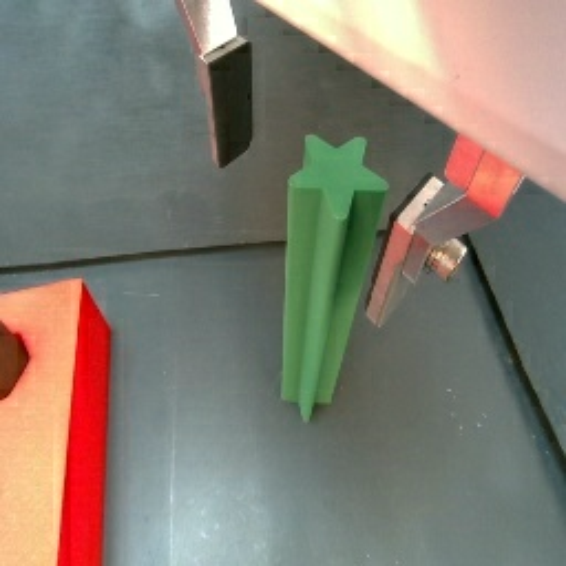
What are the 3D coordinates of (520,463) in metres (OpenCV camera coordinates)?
(0.160, 0.087, 0.224)

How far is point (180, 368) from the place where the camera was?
253mm

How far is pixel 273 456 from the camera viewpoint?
0.23 m

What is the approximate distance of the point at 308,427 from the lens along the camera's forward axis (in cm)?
23.4

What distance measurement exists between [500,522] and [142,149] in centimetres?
31.6

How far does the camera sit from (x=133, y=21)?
0.26m

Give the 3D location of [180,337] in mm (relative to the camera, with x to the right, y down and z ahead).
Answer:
(-73, 30, 264)

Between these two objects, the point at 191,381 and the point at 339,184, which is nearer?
the point at 339,184

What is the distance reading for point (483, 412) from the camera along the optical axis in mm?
239

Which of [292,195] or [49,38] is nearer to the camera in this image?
[292,195]

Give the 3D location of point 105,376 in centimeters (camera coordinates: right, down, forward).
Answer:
(-12.0, 4.8, 24.2)

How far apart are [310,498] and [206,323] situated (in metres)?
0.12

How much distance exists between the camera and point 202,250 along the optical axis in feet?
0.98

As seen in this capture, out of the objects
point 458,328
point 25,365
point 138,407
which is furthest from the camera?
point 458,328

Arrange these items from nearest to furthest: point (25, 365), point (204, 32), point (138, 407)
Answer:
point (204, 32), point (25, 365), point (138, 407)

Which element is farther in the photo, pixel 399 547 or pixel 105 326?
pixel 105 326

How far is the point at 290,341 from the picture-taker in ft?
0.62

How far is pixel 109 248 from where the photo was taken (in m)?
0.29

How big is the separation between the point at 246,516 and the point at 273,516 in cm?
1.6

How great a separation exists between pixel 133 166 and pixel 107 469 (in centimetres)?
17.0

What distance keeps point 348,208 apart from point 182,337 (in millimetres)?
183

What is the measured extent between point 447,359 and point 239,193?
0.19m

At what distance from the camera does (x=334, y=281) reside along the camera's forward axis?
143mm
